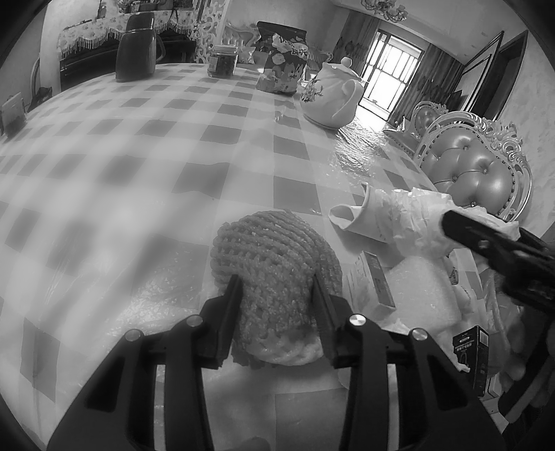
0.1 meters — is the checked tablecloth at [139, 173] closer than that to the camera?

no

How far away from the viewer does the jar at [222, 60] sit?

0.476 meters

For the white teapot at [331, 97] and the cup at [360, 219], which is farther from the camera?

the white teapot

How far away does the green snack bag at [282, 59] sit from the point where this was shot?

0.428 meters

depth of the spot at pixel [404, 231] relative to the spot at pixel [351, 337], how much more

0.085 meters

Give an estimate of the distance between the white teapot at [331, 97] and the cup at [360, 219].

0.302 meters

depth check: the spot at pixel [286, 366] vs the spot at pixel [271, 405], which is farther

the spot at pixel [286, 366]

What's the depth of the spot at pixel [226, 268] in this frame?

0.117 meters

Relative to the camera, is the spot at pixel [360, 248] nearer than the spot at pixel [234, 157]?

yes

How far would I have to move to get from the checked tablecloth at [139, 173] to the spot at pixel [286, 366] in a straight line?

0.241 meters

